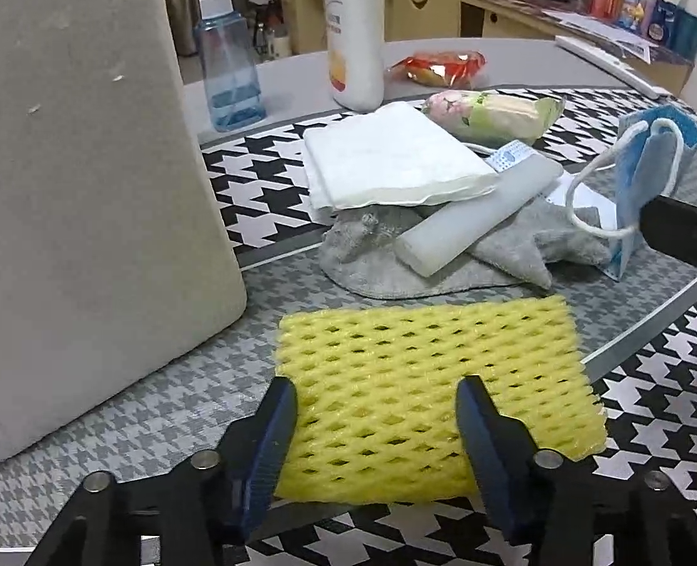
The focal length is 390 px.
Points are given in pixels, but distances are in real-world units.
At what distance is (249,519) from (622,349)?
0.156 m

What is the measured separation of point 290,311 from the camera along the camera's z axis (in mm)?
160

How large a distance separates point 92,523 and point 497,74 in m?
0.423

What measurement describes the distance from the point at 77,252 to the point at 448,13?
1084 mm

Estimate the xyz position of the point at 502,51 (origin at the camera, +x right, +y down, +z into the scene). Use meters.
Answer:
(0.181, -0.282, 0.379)

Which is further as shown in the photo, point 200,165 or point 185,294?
point 185,294

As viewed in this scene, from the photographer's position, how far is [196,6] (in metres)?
2.508

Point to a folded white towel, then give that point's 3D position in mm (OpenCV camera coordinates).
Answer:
(391, 157), at (20, -59, 174)

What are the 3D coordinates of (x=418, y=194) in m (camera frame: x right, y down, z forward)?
(0.029, -0.036, 0.153)

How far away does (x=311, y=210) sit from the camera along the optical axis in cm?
19.9

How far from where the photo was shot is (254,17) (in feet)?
7.896

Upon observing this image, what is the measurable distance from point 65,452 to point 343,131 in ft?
0.713

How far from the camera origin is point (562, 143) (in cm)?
23.9

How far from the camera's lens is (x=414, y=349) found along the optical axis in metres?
0.130

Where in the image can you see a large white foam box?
[28,176]

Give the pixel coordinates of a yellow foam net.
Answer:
[435, 382]

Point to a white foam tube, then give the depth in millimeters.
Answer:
[472,219], 158 millimeters

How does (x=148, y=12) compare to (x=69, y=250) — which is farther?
(x=69, y=250)

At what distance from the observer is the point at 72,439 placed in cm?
12.2

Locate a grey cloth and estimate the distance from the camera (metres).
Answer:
(383, 267), 0.162 metres

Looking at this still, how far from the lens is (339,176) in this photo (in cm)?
16.3

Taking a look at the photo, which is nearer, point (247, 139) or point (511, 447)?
point (511, 447)
